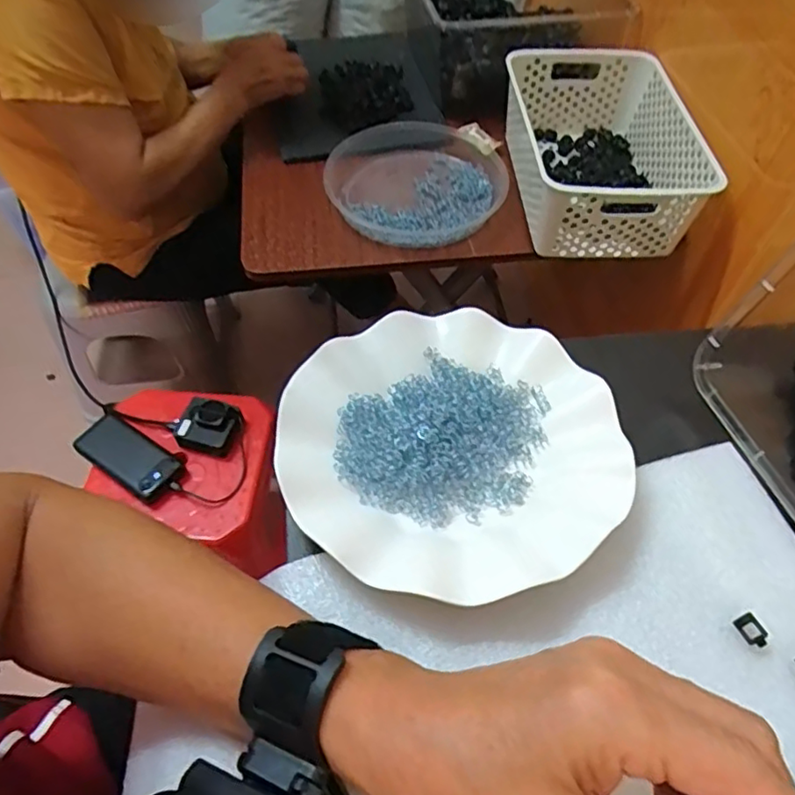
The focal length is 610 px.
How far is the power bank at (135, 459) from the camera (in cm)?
84.2
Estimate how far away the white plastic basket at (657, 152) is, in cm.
78.9
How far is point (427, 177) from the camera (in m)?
0.793
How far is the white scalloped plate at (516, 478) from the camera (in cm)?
33.3
